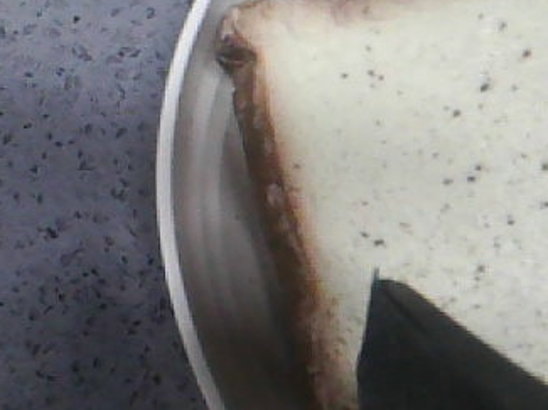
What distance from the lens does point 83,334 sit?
18.3 cm

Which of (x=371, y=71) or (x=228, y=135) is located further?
(x=228, y=135)

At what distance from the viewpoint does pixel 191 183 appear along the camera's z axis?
0.595ft

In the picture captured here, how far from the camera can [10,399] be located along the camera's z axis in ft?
0.579

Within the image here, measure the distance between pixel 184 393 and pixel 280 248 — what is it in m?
0.047

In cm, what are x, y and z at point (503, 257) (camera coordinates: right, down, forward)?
(4.3, 1.0, 16.7)

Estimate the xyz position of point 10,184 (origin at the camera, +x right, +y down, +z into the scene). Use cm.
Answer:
(-6.0, -0.4, 18.3)

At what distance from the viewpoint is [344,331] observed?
0.517ft

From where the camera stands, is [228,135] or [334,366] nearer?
[334,366]

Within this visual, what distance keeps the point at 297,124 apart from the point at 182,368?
65mm

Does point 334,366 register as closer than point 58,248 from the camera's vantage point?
Yes

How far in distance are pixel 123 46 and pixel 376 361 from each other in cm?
11.3

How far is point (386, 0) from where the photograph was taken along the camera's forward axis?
6.70 inches

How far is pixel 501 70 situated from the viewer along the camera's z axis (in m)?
0.173

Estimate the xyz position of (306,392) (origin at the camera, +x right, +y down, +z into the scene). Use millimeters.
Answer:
(6, 35, 162)

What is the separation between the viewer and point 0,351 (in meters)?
0.177

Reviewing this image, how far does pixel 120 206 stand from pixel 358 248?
0.196 ft

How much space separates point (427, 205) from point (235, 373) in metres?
0.052

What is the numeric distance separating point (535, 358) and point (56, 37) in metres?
0.124

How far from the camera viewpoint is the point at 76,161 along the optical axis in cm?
18.9

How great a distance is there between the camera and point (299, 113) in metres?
0.163
